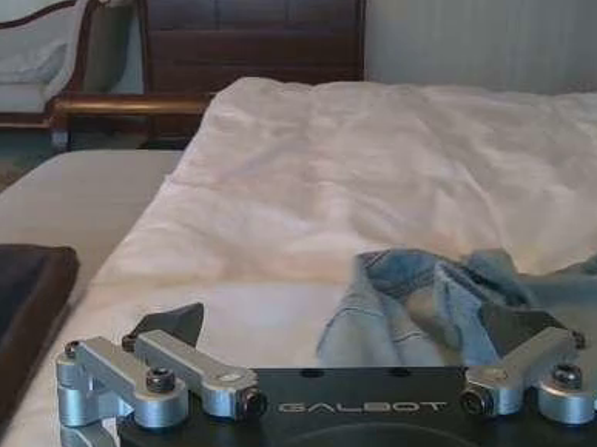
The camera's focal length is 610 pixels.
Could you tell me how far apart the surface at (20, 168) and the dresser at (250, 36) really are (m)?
Approx. 1.315m
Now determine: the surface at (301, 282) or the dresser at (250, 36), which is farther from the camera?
The dresser at (250, 36)
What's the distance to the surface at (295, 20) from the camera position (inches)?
Approx. 120.9in
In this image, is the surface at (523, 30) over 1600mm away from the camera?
Yes
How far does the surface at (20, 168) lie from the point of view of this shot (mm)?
Approx. 2976mm
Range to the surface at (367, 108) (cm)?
Approx. 137.1cm
